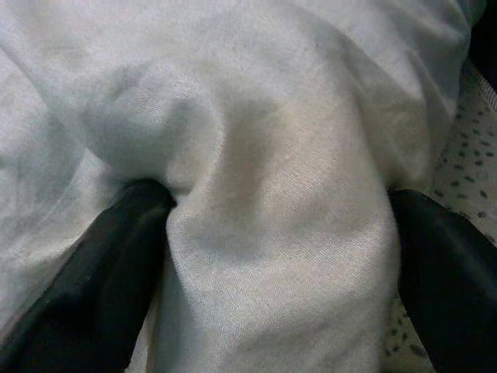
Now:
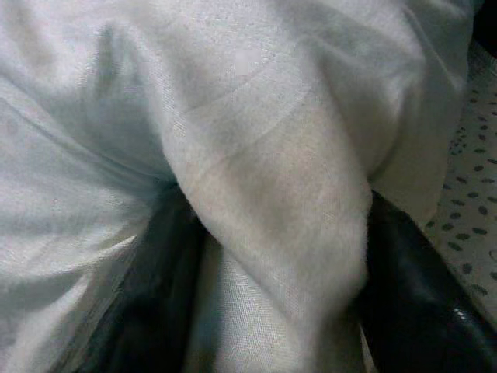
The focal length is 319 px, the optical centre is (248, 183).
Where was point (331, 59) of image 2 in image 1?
[374, 122]
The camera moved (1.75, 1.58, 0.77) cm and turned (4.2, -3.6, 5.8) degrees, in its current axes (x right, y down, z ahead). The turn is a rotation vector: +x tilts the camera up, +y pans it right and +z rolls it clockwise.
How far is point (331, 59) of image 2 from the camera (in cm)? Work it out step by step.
Same point in image 1: (374, 122)
Lens distortion: small
Without the rotation = (374, 122) rotated by (-4.2, 3.6, -5.8) degrees = (390, 131)
Shift in y = 131 - 59 = 72 px
Pixels from centre = 131 - 183 = -52 px
Depth = (focal length * move down - pixels from centre * move ahead) / shift = (319 * 1.58 - (-52) * 0.77) / 72 = (504.02 - (-40.04)) / 72 = 544.06 / 72 = 7.6 cm
